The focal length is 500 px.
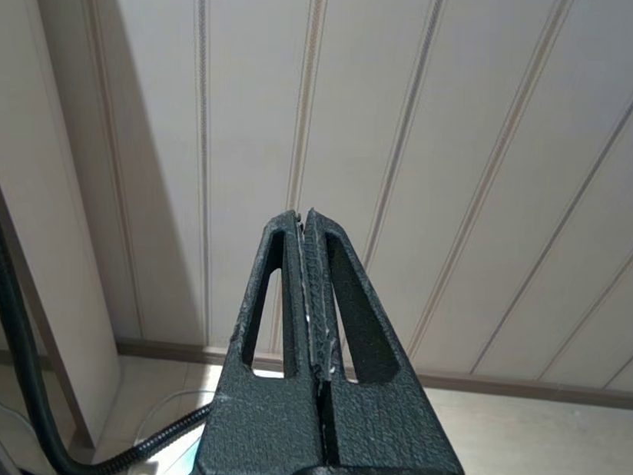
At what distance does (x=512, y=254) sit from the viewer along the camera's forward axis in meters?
0.751

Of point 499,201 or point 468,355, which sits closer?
point 499,201

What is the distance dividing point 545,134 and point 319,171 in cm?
27.6

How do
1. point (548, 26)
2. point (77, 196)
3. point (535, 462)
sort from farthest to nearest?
1. point (535, 462)
2. point (77, 196)
3. point (548, 26)

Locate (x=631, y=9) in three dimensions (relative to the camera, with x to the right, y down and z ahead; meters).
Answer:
(0.322, -0.234, 0.547)

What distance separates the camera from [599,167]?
0.665 m

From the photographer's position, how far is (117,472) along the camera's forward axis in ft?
2.383

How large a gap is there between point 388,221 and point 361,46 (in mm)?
249

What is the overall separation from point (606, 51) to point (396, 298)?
1.391 ft

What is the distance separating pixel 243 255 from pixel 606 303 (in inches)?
22.56

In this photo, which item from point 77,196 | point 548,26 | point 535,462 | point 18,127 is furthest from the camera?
point 535,462

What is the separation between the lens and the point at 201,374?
892 millimetres

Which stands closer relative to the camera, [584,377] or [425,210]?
[425,210]

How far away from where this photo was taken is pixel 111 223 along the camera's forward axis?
27.96 inches

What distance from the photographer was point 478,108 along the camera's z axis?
0.609 metres

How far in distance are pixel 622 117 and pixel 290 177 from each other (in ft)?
1.313

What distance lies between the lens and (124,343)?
2.898 feet

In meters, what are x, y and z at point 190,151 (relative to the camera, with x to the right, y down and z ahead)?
(-0.168, -0.114, 0.636)

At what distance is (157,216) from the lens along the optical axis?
705mm

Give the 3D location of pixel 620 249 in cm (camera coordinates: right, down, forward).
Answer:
(42.9, 1.7, 75.1)

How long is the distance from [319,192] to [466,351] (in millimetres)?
423

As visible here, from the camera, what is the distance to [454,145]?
0.639 m
